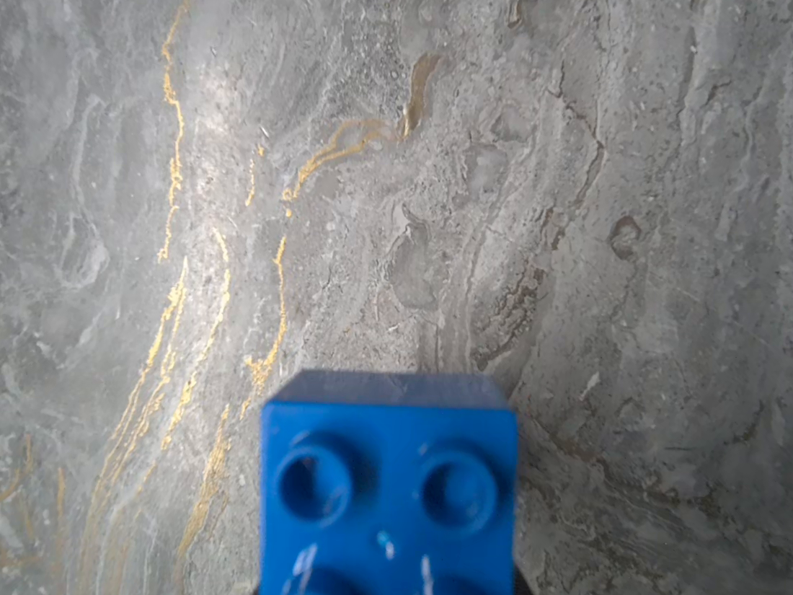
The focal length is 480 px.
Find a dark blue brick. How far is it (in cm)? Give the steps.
Location: (391, 522)
Opposite edges: (259, 527), (513, 534)
Span in pixels = √((513 - 259)² + (534 - 527)²) = 254 px
Actual span ≈ 3.2 cm
Distance from the camera = focal length × actual span / span in pixels = 480 × 3.2 / 254 = 6.0 cm
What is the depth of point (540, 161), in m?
0.178
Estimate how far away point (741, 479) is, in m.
0.183
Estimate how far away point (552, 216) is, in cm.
17.9
